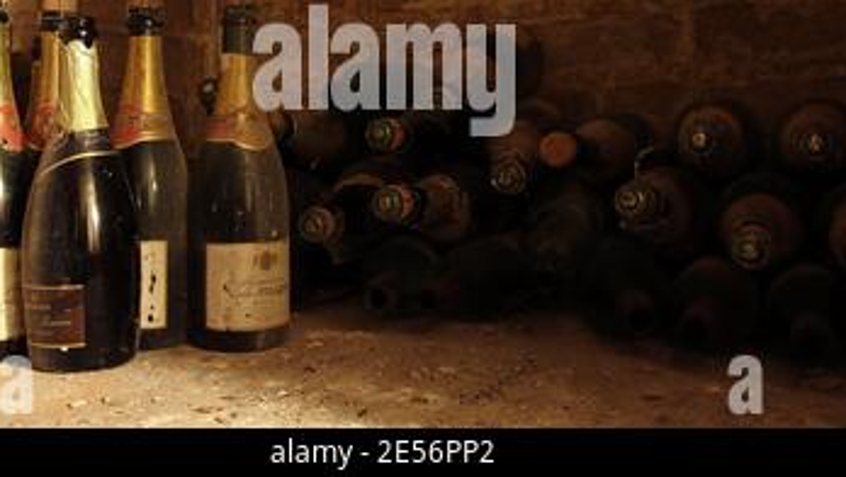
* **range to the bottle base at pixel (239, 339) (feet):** 4.4
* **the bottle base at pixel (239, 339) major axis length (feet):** 0.3
